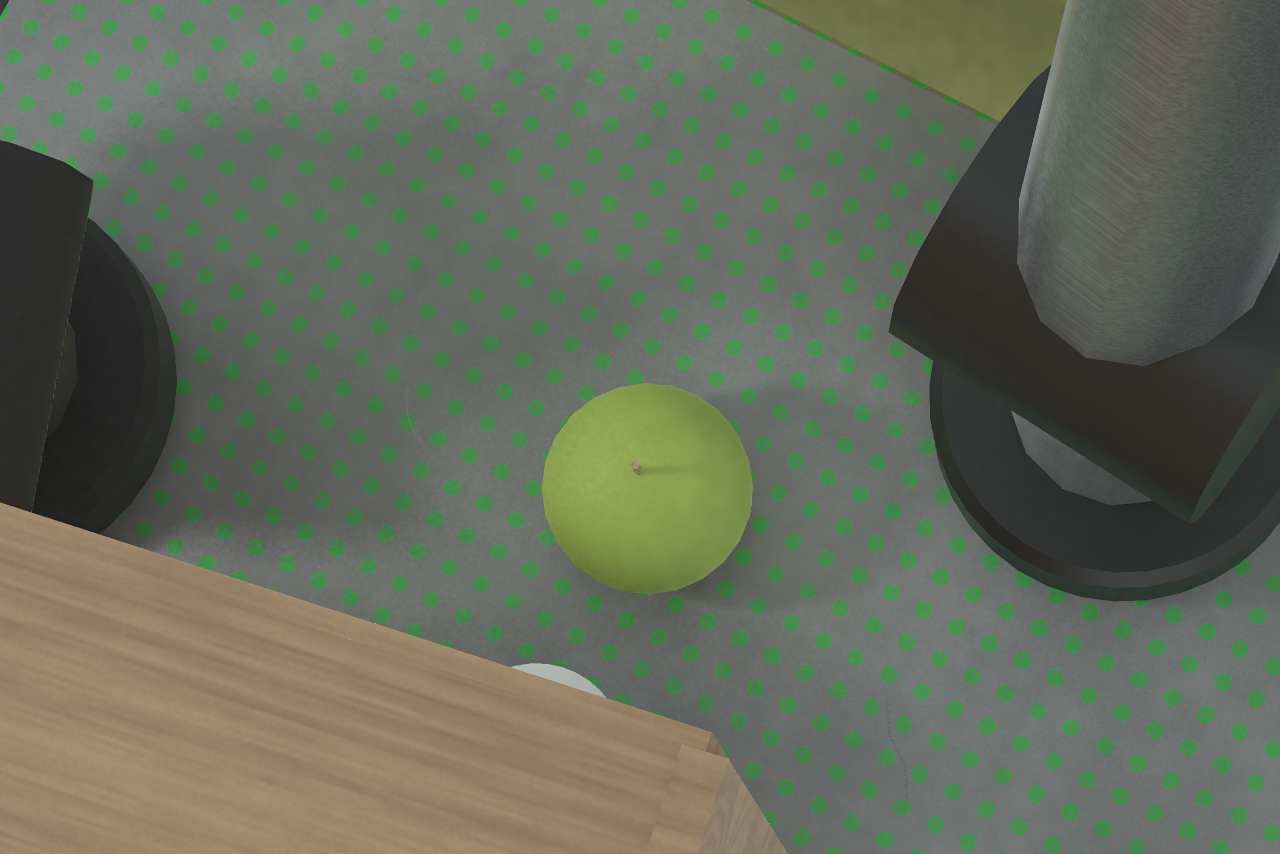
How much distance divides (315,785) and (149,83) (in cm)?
71.6

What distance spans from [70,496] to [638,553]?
179mm

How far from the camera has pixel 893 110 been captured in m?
1.456

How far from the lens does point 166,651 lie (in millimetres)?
799

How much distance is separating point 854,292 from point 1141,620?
136mm

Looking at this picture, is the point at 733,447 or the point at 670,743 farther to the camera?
the point at 733,447

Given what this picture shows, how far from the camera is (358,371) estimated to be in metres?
1.457

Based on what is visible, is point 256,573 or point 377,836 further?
point 256,573

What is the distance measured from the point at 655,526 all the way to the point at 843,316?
4.24 inches

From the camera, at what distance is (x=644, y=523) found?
1.382 m

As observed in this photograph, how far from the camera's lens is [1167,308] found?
1.177 m

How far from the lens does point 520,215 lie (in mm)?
1461

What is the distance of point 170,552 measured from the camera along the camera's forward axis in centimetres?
145.1

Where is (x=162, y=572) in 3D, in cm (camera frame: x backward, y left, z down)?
(-80.2, 8.3, 2.5)

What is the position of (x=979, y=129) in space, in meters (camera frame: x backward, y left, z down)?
(-1.453, -0.106, -0.093)

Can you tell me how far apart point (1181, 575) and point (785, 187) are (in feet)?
0.590

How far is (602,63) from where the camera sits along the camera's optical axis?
1.468 m

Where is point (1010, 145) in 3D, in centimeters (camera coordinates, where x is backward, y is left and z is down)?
(-122.4, -9.8, -7.4)

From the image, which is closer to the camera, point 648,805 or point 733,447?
point 648,805

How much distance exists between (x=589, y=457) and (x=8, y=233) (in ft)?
0.611

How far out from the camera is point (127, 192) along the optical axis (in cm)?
147.5
